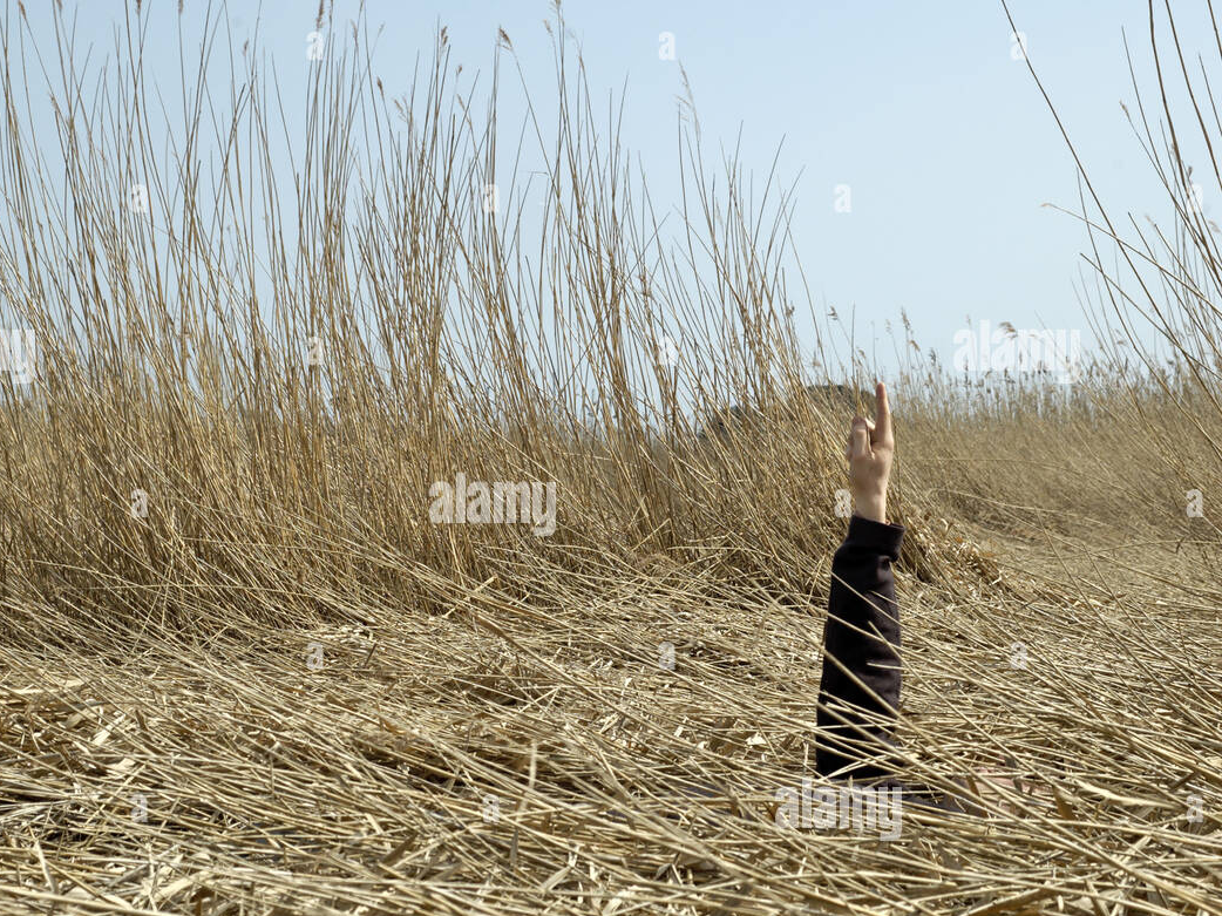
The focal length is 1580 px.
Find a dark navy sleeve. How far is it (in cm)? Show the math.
Location: (859, 656)
Edges: (849, 774), (871, 522)
Apparent size = sqrt((871 - 849)**2 + (774 - 522)**2) = 253 px
Physical size ~ 36.3 cm
Depth = focal length * physical size / apparent size = 1580 * 36.3 / 253 = 226.7 cm
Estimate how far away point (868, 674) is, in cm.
226.4
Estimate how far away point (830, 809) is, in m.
1.989
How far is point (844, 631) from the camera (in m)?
2.261
